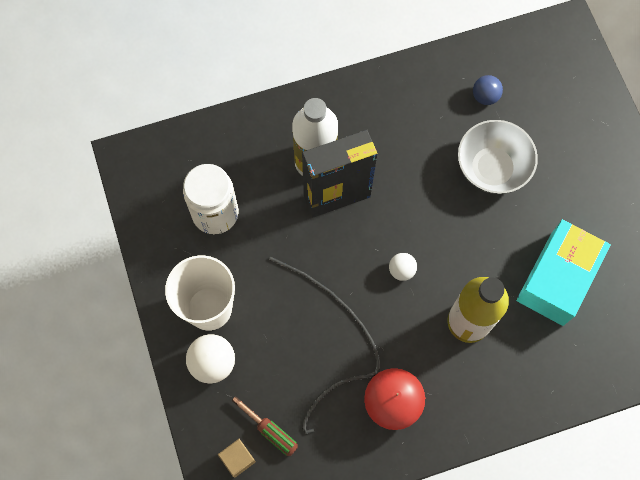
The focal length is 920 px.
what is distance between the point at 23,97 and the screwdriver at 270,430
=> 4.1 feet
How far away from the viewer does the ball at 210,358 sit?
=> 4.0 feet
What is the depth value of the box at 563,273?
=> 4.2 feet
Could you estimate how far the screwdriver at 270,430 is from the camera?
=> 4.1 feet
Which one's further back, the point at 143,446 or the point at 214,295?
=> The point at 143,446
